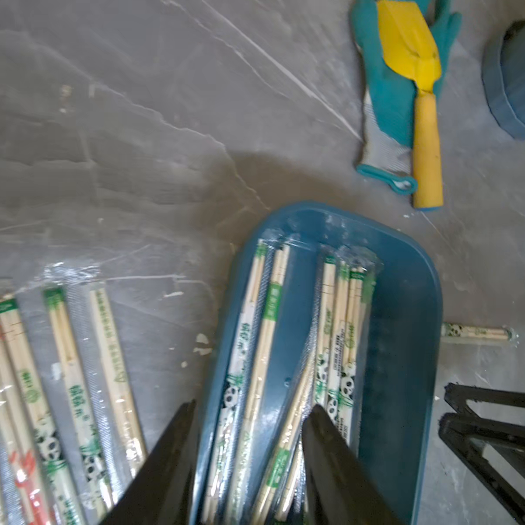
Question: I'm aiming for the teal glove near (390,88): left or right from here?
Answer: Right.

Question: Moving forward 37 centimetres along where it's aimed, does the hand stay short of the teal glove near (390,88)? Answer yes or no.
Answer: No.

